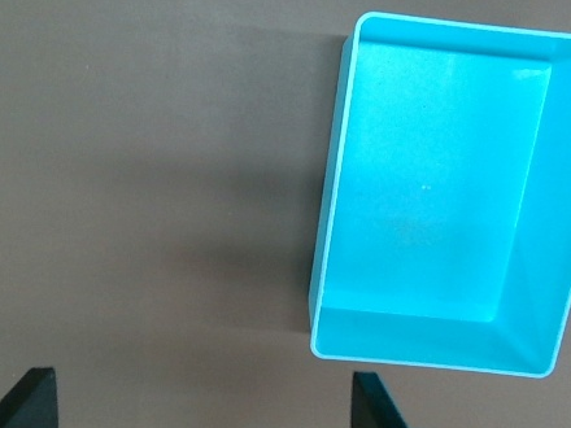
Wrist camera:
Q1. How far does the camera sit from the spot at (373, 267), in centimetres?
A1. 58.0 centimeters

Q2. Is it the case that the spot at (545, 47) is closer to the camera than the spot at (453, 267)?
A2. Yes

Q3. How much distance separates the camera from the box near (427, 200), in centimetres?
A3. 56.7 centimeters

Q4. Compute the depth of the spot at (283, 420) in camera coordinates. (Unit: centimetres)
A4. 61.9 centimeters

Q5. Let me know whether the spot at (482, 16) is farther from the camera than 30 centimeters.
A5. Yes

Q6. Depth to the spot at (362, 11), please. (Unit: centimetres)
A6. 51.8 centimeters

